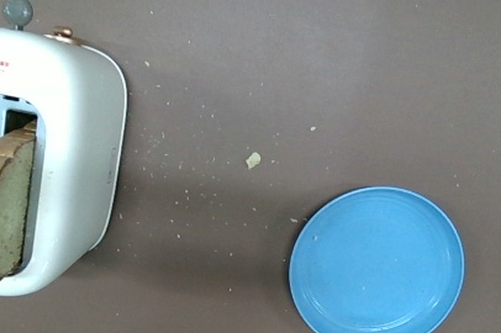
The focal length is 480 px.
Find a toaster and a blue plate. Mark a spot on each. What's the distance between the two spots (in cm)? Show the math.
Toaster: pixel (16, 77), depth ≈ 36.7 cm
Blue plate: pixel (378, 258), depth ≈ 55.3 cm
Offset across the image ≈ 37.3 cm
Depth offset = 55.3 − 36.7 = 18.6 cm
Straight-line distance = √(offset across the image² + depth offset²) = √(37.3² + 18.6²) = 41.7 cm
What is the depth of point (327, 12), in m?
0.510
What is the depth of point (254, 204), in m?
0.547
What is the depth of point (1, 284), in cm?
39.6
